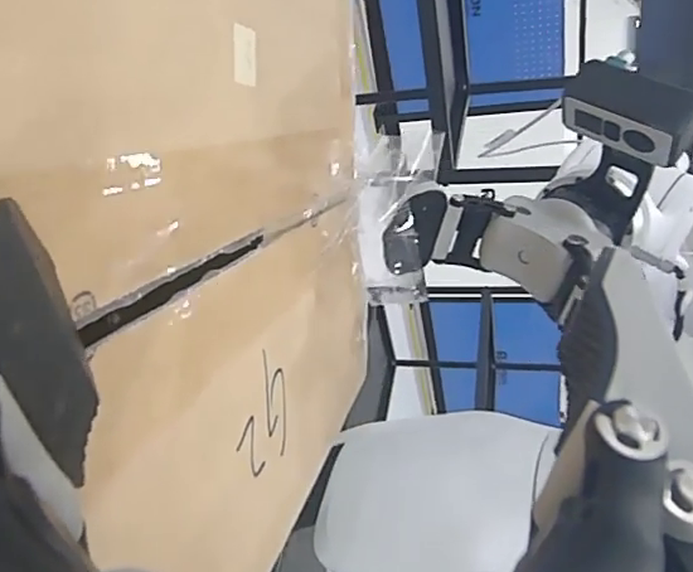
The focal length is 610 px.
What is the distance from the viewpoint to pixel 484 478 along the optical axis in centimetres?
52.2

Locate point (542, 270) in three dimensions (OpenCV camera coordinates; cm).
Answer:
(11.8, -1.0, 37.3)

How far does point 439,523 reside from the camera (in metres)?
0.516

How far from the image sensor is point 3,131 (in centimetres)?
11.2

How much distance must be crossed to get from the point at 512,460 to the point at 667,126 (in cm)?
31.4

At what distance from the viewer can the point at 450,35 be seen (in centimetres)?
97.3

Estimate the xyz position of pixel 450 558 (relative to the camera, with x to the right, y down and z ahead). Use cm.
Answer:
(8.1, 21.4, 49.9)

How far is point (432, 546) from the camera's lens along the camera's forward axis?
0.510 meters

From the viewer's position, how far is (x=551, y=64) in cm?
301.8

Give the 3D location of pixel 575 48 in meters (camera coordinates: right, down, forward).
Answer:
(1.141, -1.179, 2.963)

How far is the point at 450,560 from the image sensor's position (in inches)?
19.59

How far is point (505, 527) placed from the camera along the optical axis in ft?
1.611

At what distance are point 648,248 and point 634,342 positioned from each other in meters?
0.369

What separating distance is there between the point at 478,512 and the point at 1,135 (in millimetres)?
478

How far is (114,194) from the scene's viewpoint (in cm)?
14.8
